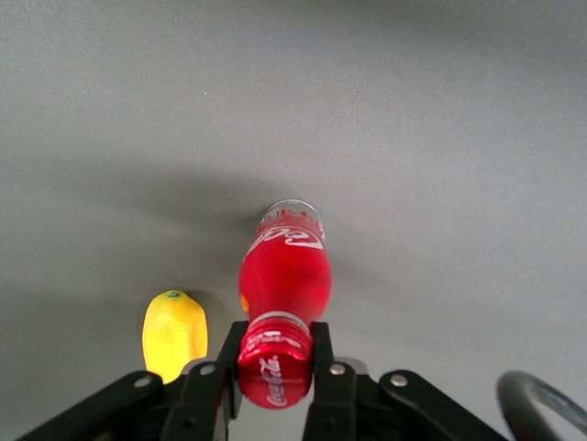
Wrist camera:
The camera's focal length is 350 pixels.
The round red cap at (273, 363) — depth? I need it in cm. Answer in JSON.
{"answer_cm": 11.3}
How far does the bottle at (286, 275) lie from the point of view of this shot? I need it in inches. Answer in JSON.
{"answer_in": 6.2}
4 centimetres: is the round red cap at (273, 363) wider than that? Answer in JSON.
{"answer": false}
